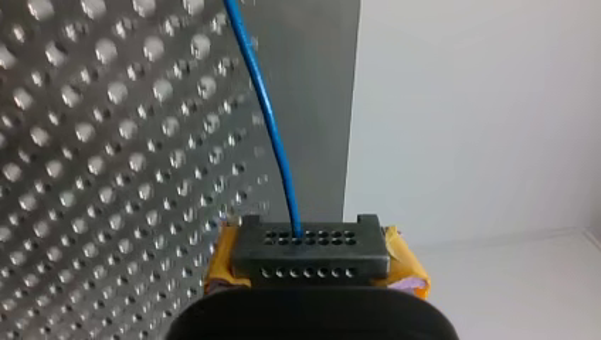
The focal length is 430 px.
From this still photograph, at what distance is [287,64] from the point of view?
20.1 cm

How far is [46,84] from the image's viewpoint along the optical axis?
0.622 ft

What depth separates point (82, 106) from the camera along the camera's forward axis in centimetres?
19.9

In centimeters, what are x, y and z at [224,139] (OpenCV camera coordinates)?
(-4.0, -2.2, 22.1)

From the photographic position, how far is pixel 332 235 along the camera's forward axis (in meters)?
0.120

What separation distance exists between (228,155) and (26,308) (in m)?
0.174

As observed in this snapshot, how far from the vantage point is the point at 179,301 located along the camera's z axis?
0.293 metres

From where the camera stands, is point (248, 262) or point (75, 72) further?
point (75, 72)

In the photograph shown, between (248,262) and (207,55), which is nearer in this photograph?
(248,262)

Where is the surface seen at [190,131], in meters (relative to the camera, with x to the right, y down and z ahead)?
(-0.056, -0.026, 0.215)

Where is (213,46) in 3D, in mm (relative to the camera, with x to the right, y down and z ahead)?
(-40, -61, 191)

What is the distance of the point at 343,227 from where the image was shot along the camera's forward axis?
0.404ft

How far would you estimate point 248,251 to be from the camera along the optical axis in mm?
113

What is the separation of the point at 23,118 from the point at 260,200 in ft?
0.403

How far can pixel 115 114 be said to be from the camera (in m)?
0.203

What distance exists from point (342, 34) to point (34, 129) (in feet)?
0.495

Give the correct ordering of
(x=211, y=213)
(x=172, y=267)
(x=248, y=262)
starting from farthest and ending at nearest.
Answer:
(x=172, y=267), (x=211, y=213), (x=248, y=262)

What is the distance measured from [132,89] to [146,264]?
118mm

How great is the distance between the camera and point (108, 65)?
0.189 m

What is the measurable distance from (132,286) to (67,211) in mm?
70

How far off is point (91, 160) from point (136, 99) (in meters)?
0.043

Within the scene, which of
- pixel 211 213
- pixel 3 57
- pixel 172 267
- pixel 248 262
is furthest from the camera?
pixel 172 267
